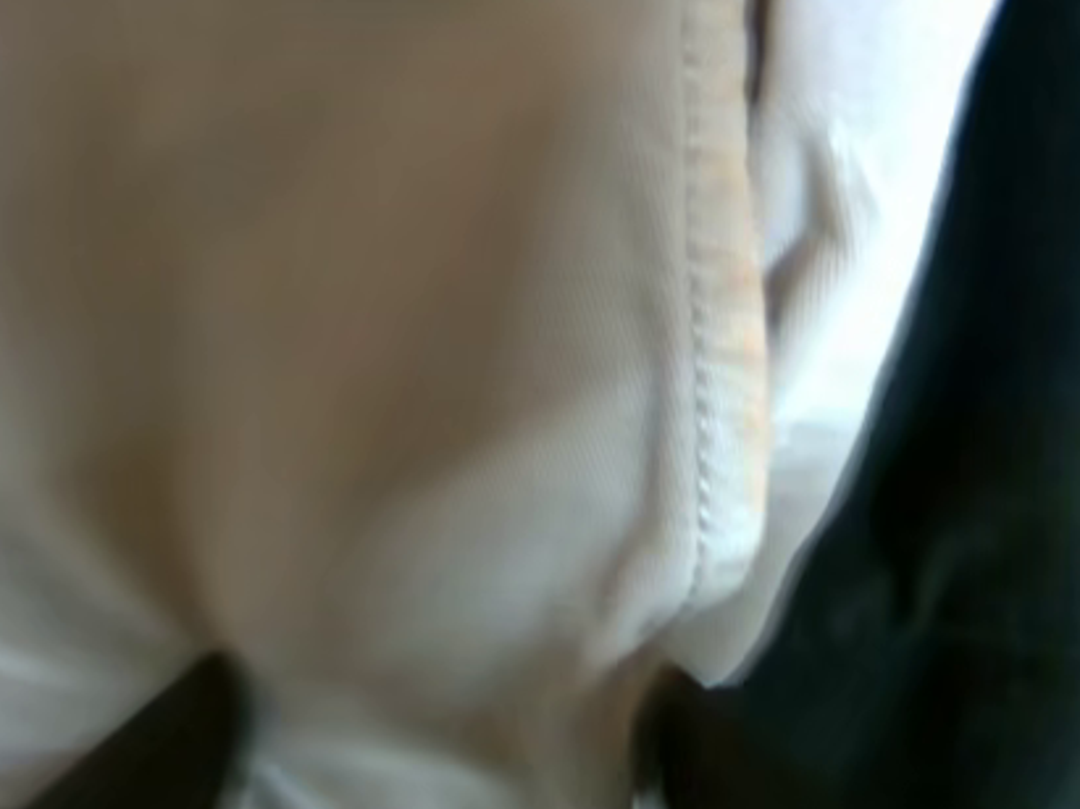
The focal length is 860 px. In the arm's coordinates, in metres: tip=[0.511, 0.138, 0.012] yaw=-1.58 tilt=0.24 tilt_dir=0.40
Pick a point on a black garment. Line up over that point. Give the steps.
Black garment: pixel (949, 684)
Where the gripper would land: (445, 699)
Gap right in the picture ≈ 0.061 m
Gap up in the picture ≈ -0.002 m
Picture right, in the arm's axes = (cos(yaw), sin(yaw)) = (cos(-1.58), sin(-1.58)) = (-0.009, -1.000)
Picture up, in the arm's axes = (-sin(yaw), cos(yaw)) = (1.000, -0.009)
Move = gap right × picture right + gap up × picture up = 0.061 × (-0.009, -1.000) + (-0.002) × (1.000, -0.009) = (-0.003, -0.061) m
Target = tip + move = (0.511, 0.138) + (-0.003, -0.061) = (0.508, 0.077) m
Distance to move = √((-0.003)² + (-0.061)²) = 0.061 m
Lined up before moving (within 0.02 m)? 0.061 ≥ 0.02, so no
